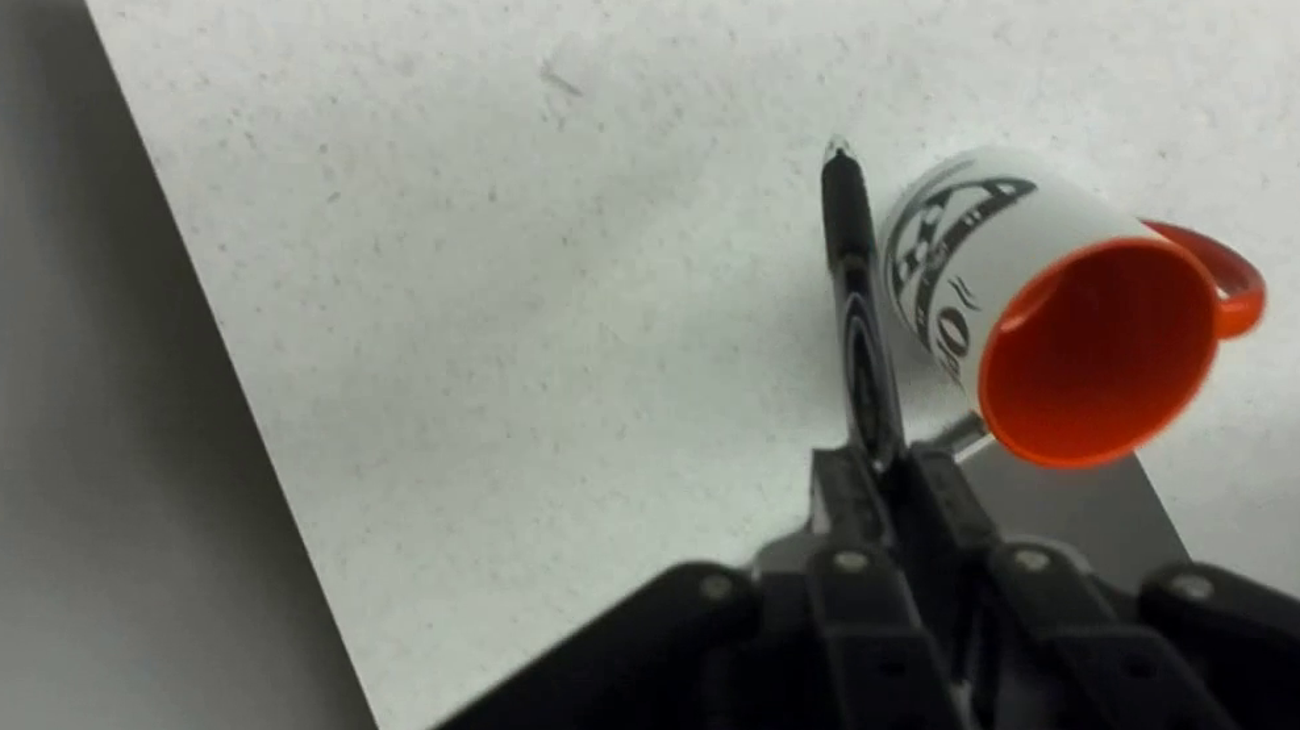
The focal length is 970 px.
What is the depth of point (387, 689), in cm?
45.6
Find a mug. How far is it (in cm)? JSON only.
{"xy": [1070, 301], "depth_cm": 37.2}
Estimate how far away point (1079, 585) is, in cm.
12.3
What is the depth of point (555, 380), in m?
0.391
